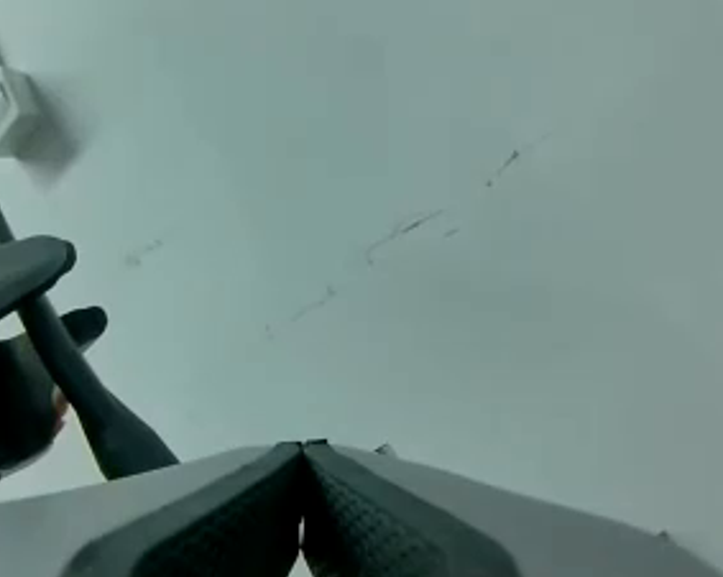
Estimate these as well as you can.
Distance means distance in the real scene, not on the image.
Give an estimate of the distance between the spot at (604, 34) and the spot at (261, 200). The straight-line distance between the spot at (604, 34) and the spot at (261, 200) is 39 cm.
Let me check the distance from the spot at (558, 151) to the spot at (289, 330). The distance separating the spot at (558, 151) and the spot at (289, 330) is roughly 32 cm.
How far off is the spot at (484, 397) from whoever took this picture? Measured from the camera, the spot at (484, 397) is 40 cm away.
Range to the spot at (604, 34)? The depth of the spot at (604, 34) is 31 cm.
